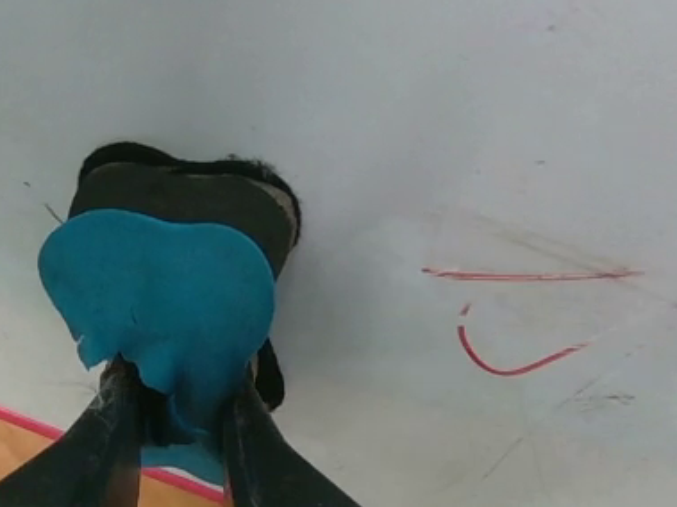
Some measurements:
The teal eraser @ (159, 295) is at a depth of 11.4cm.
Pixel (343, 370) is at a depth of 15.3cm.
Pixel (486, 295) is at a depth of 13.2cm.
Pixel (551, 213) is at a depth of 12.0cm.
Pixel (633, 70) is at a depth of 10.5cm.
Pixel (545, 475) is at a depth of 16.0cm.
